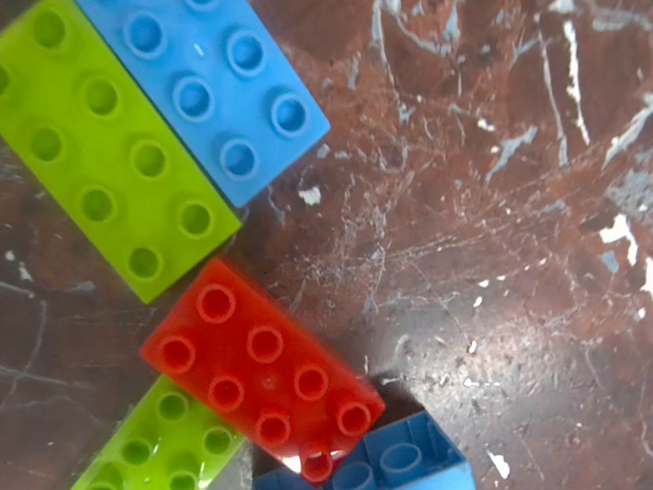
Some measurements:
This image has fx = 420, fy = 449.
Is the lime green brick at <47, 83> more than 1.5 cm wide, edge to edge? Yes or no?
Yes.
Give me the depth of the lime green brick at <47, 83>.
9.5 cm.
